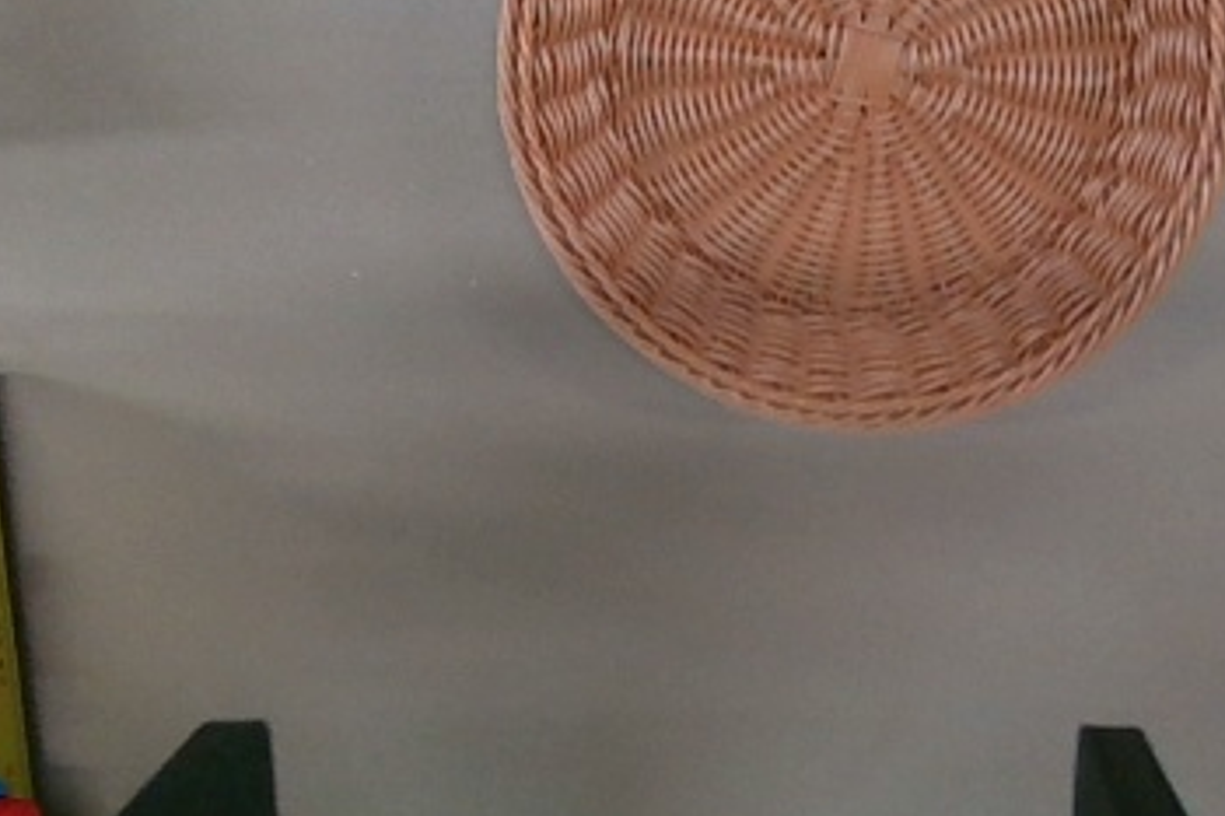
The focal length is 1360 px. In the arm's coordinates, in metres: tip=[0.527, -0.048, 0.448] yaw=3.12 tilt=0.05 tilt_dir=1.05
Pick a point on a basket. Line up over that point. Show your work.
Basket: at (873, 57)
Going straight down, the gripper lands at: (776, 222)
Offset right in the image ≈ 0.042 m
Offset up in the image ≈ 0.070 m
Image right, in the arm's axes = (cos(yaw), sin(yaw)) = (cos(3.12), sin(3.12)) = (-1.000, 0.022)
Image up, in the arm's axes = (-sin(yaw), cos(yaw)) = (-0.022, -1.000)
Move = offset right · image right + offset up · image up = 0.042 · (-1.000, 0.022) + 0.070 · (-0.022, -1.000) = (-0.044, -0.069) m
New position = tip + move = (0.527, -0.048) + (-0.044, -0.069) = (0.483, -0.117) m
Distance to move = √((-0.044)² + (-0.069)²) = 0.082 m
Lined up already (within 0.02 m)? 0.082 ≥ 0.02, so no
